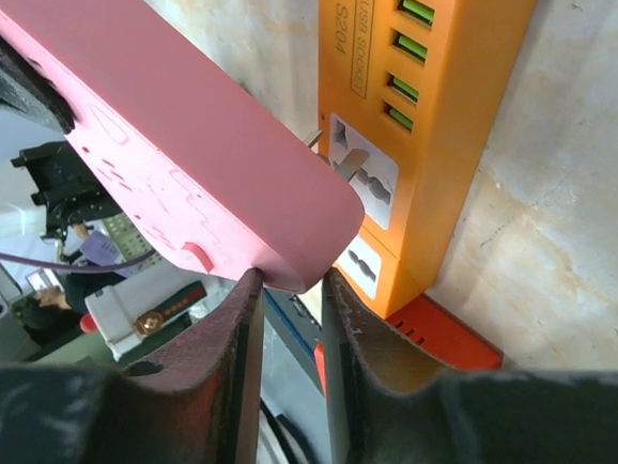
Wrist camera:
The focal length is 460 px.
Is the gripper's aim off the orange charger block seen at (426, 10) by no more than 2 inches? Nope.
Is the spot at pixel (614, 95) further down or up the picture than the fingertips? The spot at pixel (614, 95) is further up in the picture.
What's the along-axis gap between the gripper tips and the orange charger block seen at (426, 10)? Around 0.9 inches to go.
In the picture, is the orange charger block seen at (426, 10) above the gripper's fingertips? Yep.
